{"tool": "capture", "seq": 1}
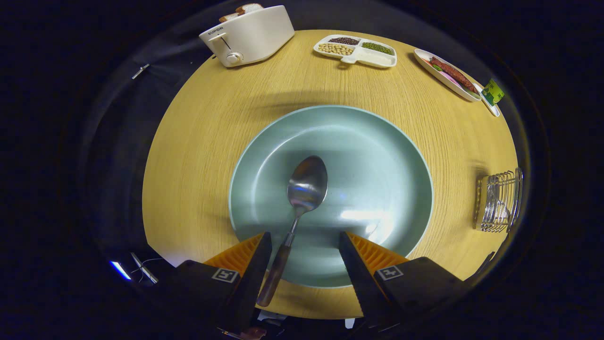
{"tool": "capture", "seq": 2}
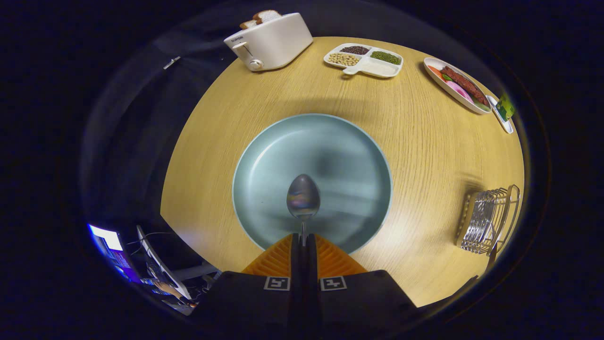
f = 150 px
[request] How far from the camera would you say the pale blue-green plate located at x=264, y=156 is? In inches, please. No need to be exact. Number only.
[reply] 8
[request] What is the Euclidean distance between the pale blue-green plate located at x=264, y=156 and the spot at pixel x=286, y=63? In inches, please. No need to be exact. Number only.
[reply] 11
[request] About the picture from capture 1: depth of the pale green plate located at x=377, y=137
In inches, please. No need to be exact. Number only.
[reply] 6
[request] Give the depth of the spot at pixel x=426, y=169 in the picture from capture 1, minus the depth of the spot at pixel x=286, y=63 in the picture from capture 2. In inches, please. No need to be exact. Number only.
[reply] -6
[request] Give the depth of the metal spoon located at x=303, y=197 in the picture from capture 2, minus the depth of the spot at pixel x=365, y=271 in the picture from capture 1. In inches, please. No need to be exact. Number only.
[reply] 3
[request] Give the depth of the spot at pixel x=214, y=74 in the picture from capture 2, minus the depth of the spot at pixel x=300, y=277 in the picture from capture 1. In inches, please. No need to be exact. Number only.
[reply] 17
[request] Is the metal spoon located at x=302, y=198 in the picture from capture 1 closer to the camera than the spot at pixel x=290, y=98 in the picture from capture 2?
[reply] Yes
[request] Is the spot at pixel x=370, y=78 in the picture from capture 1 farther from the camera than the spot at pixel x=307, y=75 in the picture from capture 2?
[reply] No
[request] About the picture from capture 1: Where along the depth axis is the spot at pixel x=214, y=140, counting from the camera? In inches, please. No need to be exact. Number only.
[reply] 8
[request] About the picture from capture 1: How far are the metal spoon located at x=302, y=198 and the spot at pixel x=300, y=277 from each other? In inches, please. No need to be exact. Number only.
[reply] 4
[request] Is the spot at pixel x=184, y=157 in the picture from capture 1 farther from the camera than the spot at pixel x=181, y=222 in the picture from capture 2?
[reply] No
